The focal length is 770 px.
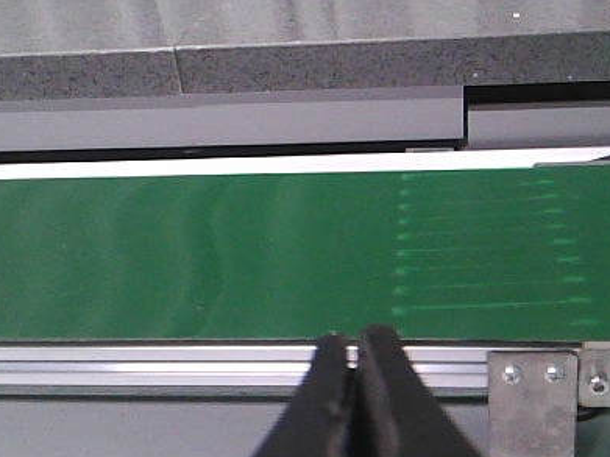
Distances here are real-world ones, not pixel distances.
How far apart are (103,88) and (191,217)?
0.844ft

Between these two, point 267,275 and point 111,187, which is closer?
point 267,275

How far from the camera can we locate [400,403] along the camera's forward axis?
91 mm

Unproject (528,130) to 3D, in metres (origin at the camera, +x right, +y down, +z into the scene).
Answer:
(0.177, -0.078, 0.598)

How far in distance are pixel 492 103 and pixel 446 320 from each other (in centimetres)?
32.5

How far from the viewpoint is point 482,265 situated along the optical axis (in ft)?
1.117

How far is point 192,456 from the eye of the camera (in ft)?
1.188

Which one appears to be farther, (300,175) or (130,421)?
(300,175)

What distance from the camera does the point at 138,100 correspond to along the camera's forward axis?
0.626 metres

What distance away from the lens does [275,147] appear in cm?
63.8

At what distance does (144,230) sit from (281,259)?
0.081 meters

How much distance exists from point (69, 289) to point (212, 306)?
71 millimetres

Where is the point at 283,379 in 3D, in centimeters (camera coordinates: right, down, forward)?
(-0.9, 6.1, 31.6)

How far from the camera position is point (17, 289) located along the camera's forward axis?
0.364 meters

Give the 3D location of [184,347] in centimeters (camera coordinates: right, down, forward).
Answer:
(-4.8, 4.8, 31.8)

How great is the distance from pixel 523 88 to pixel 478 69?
4.4 cm

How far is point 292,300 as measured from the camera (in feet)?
1.096

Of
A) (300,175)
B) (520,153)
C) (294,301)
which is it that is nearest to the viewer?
(294,301)

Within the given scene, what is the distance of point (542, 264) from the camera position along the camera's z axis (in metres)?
0.336

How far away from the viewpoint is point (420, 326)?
30.9 centimetres

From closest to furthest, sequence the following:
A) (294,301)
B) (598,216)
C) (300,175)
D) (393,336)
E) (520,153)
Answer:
(393,336), (294,301), (598,216), (300,175), (520,153)

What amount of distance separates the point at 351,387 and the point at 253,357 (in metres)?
0.222

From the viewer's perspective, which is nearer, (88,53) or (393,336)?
(393,336)
